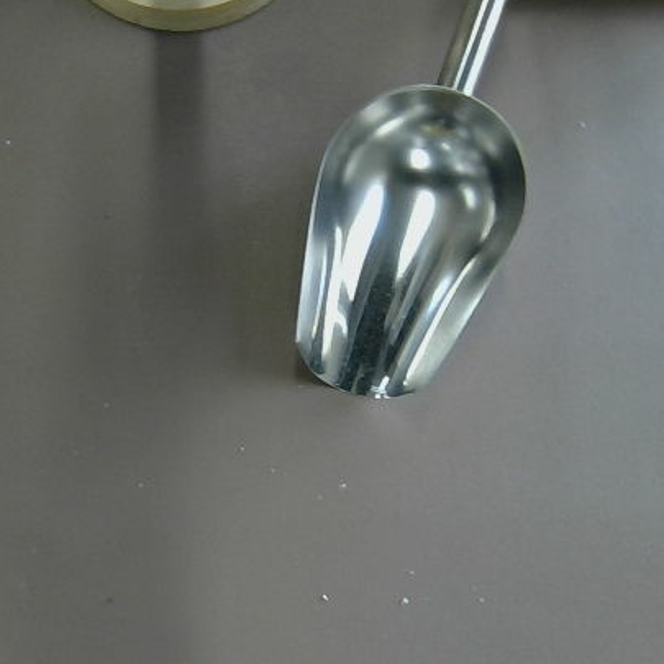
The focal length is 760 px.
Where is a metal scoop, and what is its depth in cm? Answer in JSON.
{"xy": [422, 177], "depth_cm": 36.6}
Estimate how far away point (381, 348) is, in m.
0.373
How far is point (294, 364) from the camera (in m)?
0.389
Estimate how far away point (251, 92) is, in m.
0.401
